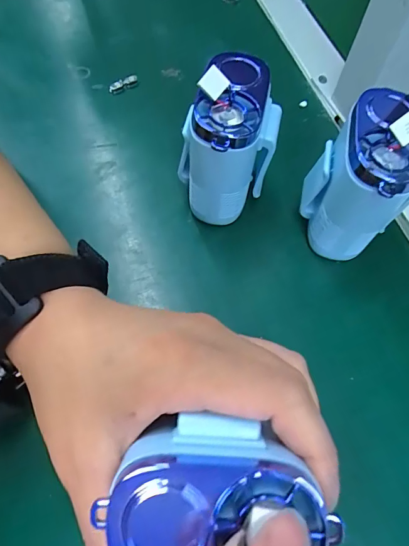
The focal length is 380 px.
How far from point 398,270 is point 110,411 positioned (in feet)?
0.663

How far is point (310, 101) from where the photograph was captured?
31.4 cm

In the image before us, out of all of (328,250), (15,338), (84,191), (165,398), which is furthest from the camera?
(84,191)

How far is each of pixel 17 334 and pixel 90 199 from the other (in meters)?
0.132

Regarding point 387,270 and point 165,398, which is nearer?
point 165,398

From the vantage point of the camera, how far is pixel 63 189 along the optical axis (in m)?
0.266

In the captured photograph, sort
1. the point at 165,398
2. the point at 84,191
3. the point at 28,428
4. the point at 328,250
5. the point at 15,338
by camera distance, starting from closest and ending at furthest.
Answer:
the point at 165,398 → the point at 15,338 → the point at 28,428 → the point at 328,250 → the point at 84,191

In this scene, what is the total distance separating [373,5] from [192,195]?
0.551 ft

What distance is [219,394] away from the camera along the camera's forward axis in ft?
0.408

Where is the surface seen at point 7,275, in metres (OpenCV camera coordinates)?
(-0.085, 0.001, 0.162)

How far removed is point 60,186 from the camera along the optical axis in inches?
10.50

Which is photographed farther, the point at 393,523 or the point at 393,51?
the point at 393,51

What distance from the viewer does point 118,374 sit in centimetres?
13.3

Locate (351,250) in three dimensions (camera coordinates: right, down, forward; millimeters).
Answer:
(91, -14, 233)

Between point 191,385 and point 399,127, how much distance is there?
0.514 feet

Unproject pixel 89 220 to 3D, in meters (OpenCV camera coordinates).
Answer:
(-0.079, -0.036, 0.260)

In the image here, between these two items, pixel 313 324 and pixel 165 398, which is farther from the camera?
pixel 313 324

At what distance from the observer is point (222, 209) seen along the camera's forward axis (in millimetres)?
240

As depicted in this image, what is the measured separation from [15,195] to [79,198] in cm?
6.9

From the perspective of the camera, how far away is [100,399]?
13.4 centimetres

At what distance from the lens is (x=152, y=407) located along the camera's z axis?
12.9 centimetres

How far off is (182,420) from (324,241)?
0.152 metres

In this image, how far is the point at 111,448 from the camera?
13.3 cm
